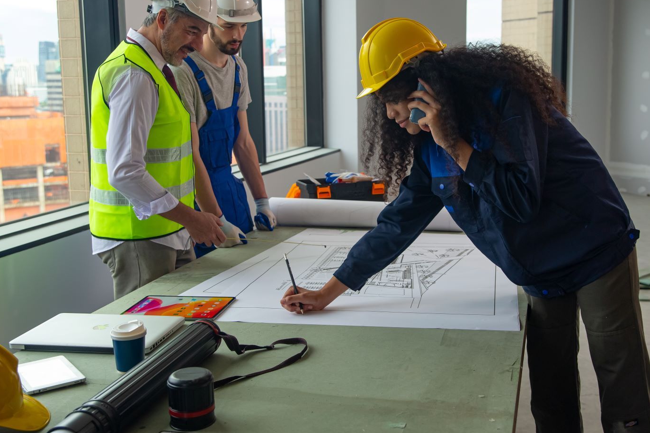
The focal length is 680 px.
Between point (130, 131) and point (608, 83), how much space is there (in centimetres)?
737

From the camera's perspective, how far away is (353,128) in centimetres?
618

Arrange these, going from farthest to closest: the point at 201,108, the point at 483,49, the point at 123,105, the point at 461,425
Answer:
1. the point at 201,108
2. the point at 123,105
3. the point at 483,49
4. the point at 461,425

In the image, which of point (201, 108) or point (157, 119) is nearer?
point (157, 119)

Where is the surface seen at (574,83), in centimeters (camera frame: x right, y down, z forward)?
(298, -159, 786)

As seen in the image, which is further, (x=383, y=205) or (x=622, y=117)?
(x=622, y=117)

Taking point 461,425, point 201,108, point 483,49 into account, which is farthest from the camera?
point 201,108

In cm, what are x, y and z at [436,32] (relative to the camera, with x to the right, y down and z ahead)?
(114, -189, 681)

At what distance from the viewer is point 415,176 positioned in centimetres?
170

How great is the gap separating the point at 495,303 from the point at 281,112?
432cm

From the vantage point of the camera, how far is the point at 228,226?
235cm

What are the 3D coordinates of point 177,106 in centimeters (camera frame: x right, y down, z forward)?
(-46, -35, 215)

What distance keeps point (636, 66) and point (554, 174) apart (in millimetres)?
7117

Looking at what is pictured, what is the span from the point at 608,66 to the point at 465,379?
7720 mm

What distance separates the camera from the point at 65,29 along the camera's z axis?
3144mm

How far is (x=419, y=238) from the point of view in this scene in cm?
241

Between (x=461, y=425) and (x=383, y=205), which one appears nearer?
(x=461, y=425)

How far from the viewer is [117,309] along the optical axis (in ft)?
5.55

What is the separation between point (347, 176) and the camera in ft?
11.5

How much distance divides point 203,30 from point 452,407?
1.49m

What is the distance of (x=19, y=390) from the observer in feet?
3.60

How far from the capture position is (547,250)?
1.55 meters

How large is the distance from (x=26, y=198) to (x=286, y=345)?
196 centimetres
